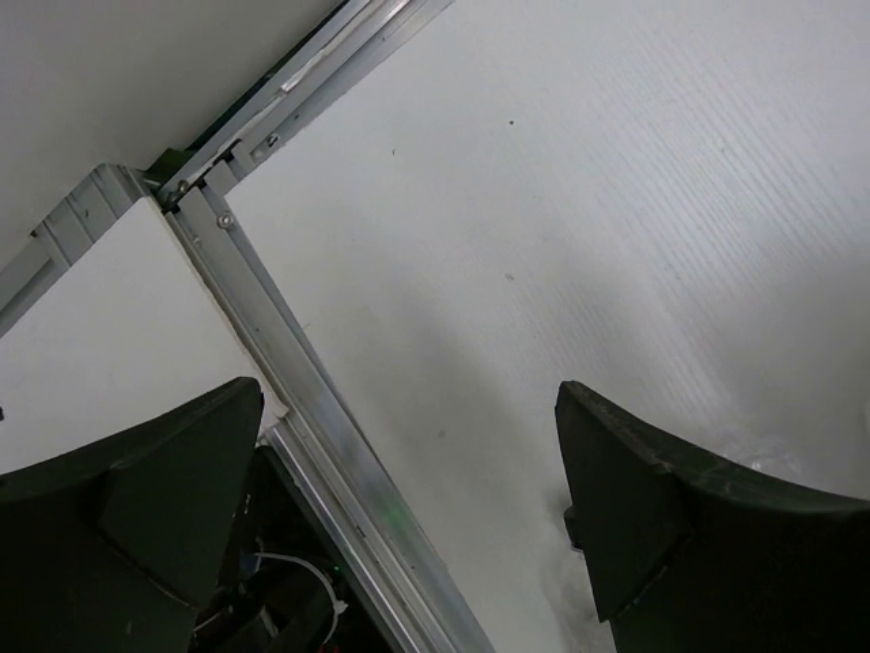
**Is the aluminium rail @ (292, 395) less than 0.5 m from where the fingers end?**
yes

